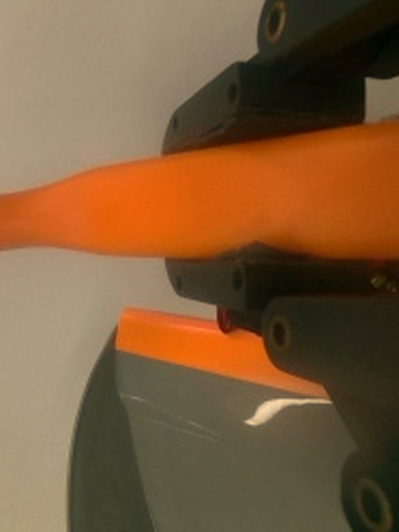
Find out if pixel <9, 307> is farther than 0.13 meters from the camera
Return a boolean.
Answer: true
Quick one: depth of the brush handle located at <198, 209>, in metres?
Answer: 0.091 meters
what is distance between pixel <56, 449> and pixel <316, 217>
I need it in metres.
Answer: 0.197 meters
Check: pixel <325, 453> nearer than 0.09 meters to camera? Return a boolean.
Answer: false
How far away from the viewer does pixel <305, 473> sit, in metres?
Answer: 0.147 meters
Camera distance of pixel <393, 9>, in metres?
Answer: 0.052 meters
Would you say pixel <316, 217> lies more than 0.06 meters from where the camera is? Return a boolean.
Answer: true
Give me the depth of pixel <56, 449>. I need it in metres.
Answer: 0.225 meters
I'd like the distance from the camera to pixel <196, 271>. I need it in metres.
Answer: 0.094 meters
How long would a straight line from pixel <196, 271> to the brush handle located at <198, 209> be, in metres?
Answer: 0.013 meters
